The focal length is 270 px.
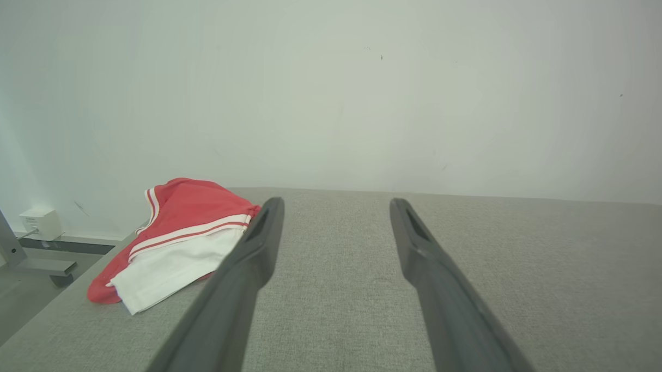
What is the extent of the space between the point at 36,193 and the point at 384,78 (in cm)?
107.1

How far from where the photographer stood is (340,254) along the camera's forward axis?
12.54 inches

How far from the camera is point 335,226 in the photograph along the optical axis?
375 mm

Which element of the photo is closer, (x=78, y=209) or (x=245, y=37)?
(x=245, y=37)

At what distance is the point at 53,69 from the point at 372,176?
2.762 ft

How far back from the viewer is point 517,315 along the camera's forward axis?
246mm

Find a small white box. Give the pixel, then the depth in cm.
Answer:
(41, 222), 74.1 cm

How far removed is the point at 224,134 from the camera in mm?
656

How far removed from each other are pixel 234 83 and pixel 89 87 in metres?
0.377

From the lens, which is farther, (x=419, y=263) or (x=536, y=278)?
(x=536, y=278)

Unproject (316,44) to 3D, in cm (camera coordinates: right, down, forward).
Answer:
(-3.3, -30.7, 58.1)

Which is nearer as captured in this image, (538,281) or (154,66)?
(538,281)

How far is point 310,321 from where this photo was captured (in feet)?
0.785

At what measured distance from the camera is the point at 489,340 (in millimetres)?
56

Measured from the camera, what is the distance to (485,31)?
1.842ft

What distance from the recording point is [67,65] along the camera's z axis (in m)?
0.613

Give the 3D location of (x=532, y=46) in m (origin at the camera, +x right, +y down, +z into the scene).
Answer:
(0.433, -0.302, 0.567)

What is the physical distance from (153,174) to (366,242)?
0.652 meters
